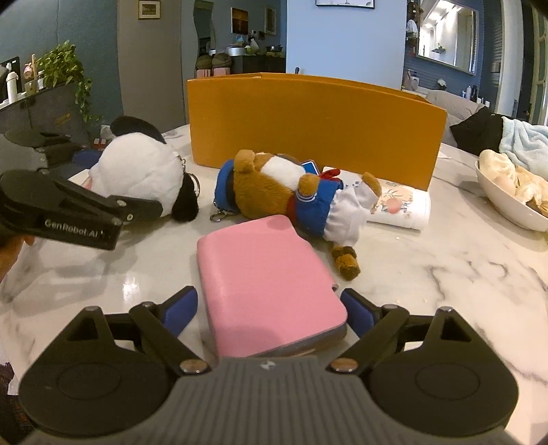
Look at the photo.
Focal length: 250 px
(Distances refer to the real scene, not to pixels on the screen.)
Prompt: I'm wondering how far pixel x=469, y=207 is from pixel x=307, y=202. Answer in a sentence.
Response: The real-world distance between pixel x=307, y=202 and pixel x=469, y=207 is approximately 10.0 inches.

Prompt: Is the distance from the camera to pixel x=307, y=202 smaller than the distance from the camera to pixel x=469, y=207? Return a boolean.
Response: true

Prompt: Which object, pixel x=333, y=239 or pixel x=456, y=166, has more distance to the camera? Answer in a sentence.
Response: In terms of distance to the camera, between pixel x=333, y=239 and pixel x=456, y=166 the larger belongs to pixel x=456, y=166.

Prompt: Is distance camera to pixel x=196, y=105 smaller than 5 inches? Return a boolean.
Response: false

Prompt: Pixel x=227, y=90 and pixel x=129, y=267: which of them is farther from the lens? Answer in a sentence.
Response: Between pixel x=227, y=90 and pixel x=129, y=267, the object deeper in the scene is pixel x=227, y=90.

Prompt: What's the straight distance from pixel x=333, y=239 over to pixel x=196, y=105? Answer in a sentence.
Response: The direct distance between pixel x=333, y=239 and pixel x=196, y=105 works out to 9.3 inches.

Prompt: Roughly how far is pixel x=129, y=267 from pixel x=456, y=166 in the actual scene? Answer in a sentence.
Response: Pixel x=129, y=267 and pixel x=456, y=166 are 21.9 inches apart.

